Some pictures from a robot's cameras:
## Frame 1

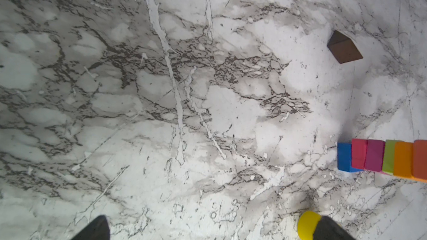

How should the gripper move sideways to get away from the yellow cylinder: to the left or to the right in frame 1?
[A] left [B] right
[A]
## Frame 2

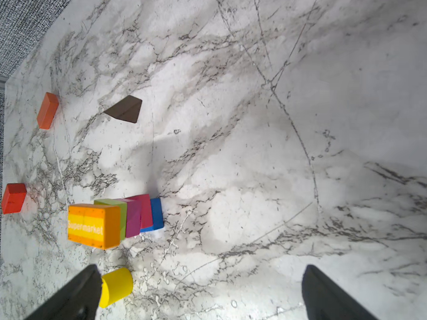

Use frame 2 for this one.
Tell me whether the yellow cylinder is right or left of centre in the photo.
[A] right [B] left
[B]
